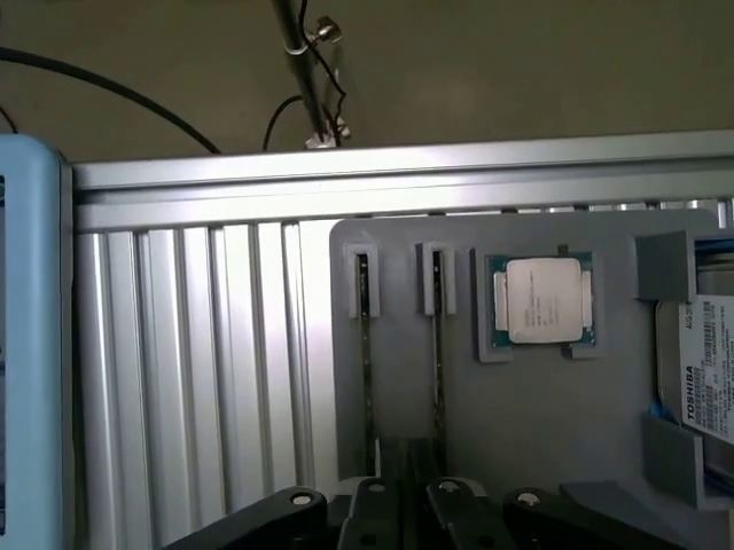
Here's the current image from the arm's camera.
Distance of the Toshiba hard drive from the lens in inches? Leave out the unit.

7.9

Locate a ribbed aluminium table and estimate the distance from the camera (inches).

(195,366), 9.6 inches

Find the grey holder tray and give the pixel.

(401,264)

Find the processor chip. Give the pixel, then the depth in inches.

(541,299), 8.8 inches

